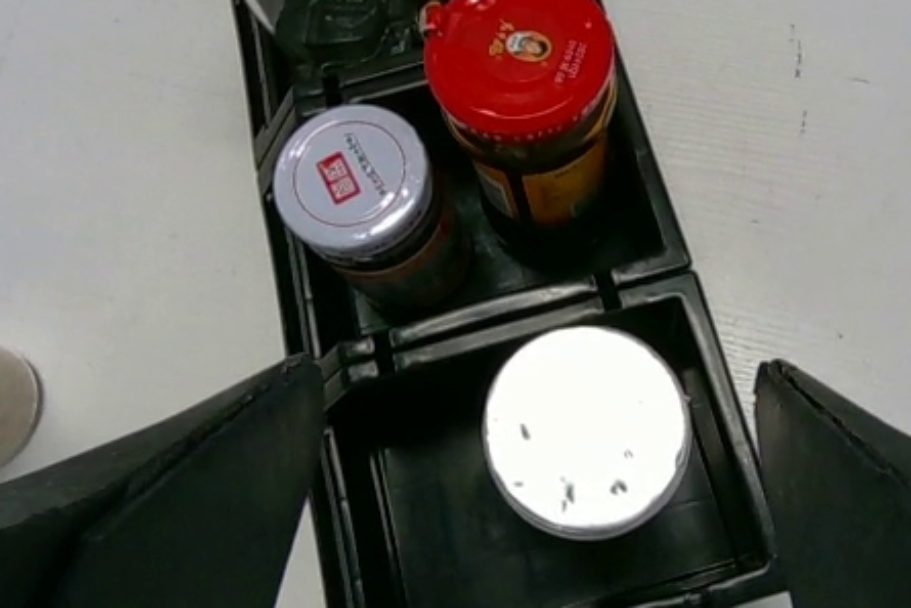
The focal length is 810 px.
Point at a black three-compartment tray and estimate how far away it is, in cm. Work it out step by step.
Pixel: (451, 594)
Opposite edges: (310, 353), (701, 292)
Size in pixels = sqrt((701 - 310)^2 + (353 - 292)^2) = 396 px
Actual size: about 16.7 cm
Depth = focal length * actual size / size in pixels = 810 * 16.7 / 396 = 34.2 cm
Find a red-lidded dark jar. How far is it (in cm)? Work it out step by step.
Pixel: (518, 46)
Opposite edges: (455, 136), (614, 62)
Size in pixels = sqrt((614 - 455)^2 + (136 - 62)^2) = 175 px
Actual size: about 6.1 cm
Depth = focal length * actual size / size in pixels = 810 * 6.1 / 175 = 28.2 cm
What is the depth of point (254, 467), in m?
0.118
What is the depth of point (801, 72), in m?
0.422
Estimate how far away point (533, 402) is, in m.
0.222
